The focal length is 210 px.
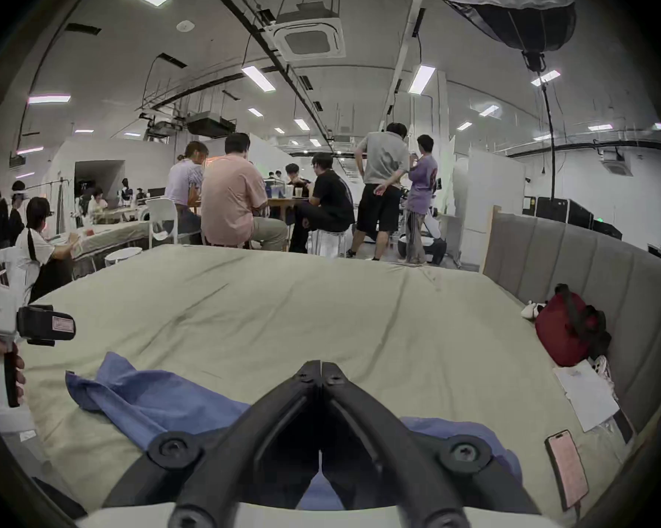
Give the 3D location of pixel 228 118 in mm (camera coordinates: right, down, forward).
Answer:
(-3476, -5083, 5623)

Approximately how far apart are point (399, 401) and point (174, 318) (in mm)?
527

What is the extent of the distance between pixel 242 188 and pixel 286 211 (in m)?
0.702

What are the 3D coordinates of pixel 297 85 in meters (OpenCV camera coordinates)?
(-0.857, -4.946, 4.415)

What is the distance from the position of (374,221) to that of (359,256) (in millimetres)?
861

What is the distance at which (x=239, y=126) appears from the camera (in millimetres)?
6090

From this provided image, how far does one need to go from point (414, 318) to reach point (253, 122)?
8.556 meters

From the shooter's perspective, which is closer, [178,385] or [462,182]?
[178,385]

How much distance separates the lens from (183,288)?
0.576 m

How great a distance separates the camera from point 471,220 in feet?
8.433

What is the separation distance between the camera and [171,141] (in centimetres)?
515.3

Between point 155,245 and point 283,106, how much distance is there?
267.25 inches

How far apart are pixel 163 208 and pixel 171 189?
190mm

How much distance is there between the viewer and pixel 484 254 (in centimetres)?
95.7

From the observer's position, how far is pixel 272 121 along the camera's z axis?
655.0cm

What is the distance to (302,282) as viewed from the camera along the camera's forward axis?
0.711 metres

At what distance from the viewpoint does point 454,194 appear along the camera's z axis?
307.5 cm

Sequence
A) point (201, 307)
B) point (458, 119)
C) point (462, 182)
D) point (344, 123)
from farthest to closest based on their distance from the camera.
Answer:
point (344, 123)
point (458, 119)
point (462, 182)
point (201, 307)

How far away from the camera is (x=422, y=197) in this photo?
2236 mm

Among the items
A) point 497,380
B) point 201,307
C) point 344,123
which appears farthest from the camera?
point 344,123

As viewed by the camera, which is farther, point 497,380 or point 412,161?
point 412,161

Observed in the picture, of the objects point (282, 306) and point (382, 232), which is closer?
point (282, 306)

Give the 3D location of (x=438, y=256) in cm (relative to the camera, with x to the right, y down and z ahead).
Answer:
(151.5, -11.7, 271.9)
